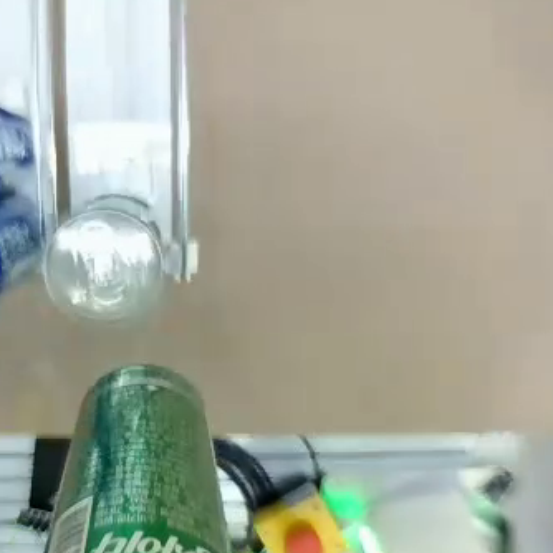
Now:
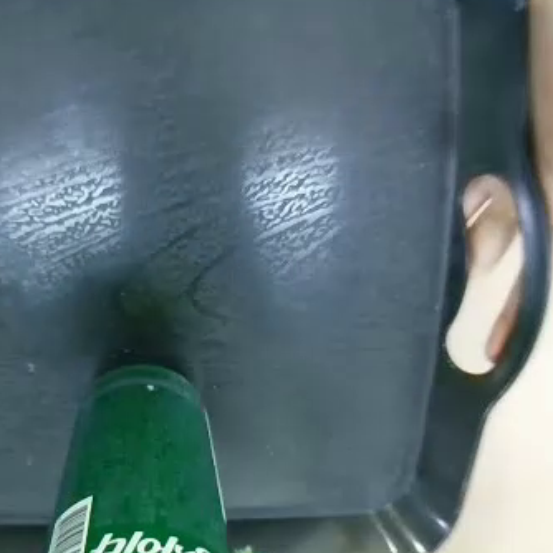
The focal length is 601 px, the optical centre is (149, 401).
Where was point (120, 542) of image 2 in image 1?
moved
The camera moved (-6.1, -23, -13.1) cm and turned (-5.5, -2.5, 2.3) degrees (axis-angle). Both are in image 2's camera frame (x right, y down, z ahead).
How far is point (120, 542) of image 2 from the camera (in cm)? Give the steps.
In image 1: it moved, so can't triangulate
Depth by eye ≈ 12.1 cm
